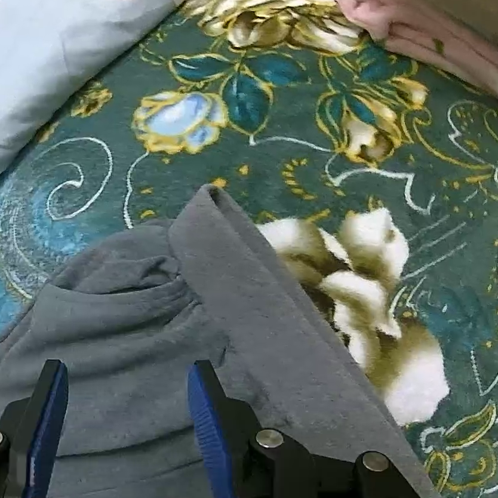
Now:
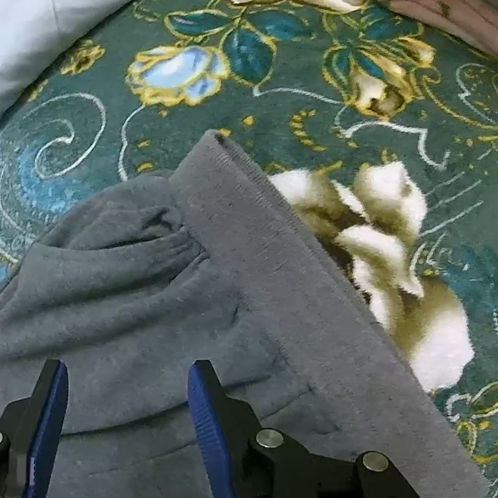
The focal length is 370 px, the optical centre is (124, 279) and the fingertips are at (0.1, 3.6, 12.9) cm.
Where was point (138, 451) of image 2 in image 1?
[135, 472]
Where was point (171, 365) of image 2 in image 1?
[165, 397]
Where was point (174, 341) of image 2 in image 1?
[167, 377]
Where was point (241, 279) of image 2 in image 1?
[228, 325]
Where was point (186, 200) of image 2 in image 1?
[182, 251]
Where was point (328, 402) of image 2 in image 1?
[303, 434]
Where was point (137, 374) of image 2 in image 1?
[134, 405]
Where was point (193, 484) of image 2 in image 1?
out of view
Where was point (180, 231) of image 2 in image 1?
[176, 280]
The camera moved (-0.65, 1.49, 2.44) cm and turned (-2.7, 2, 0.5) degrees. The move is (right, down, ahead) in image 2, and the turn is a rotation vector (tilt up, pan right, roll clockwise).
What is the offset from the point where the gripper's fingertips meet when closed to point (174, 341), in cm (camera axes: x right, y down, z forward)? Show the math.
In image 1: (167, 377)
Lens distortion: too large to triangulate
Depth ≈ 18.3 cm
Right of the camera = (x − centre x) × depth ÷ focal length = (174 − 124) × 18.3 ÷ 370 = 2.5 cm
Down from the camera = (y − centre y) × depth ÷ focal length = (341 − 279) × 18.3 ÷ 370 = 3.1 cm
From the fingertips = (right, down, depth) − fingertips = (2.5, 3.1, 18.3) − (0.1, 3.6, 12.9) = (2.4, -0.5, 5.4) cm
Between the fingers? no
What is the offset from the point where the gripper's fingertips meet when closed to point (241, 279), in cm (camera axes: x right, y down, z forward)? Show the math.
In image 1: (228, 325)
Lens distortion: small
With the camera's turn undone = (228, 325) rotated by (2.7, -2, -0.5) degrees = (214, 306)
Disparity in x = 214 − 241 = -27 px
Pixels from centre = 214 − 124 = 90 px
Depth = (focal length × move right − pixels from centre × move ahead) ÷ disparity = (370 × (-0.65) − 90 × 2.44) ÷ (-27) = (-240.5 − 219.6) ÷ (-27) = -460.1 ÷ (-27) = 17.0 cm
Right of the camera ≈ 5.6 cm
Down from the camera ≈ 0.0 cm
From the fingertips = (right, down, depth) − fingertips = (5.6, 0.0, 17.0) − (0.1, 3.6, 12.9) = (5.5, -3.6, 4.1) cm
Between the fingers? no
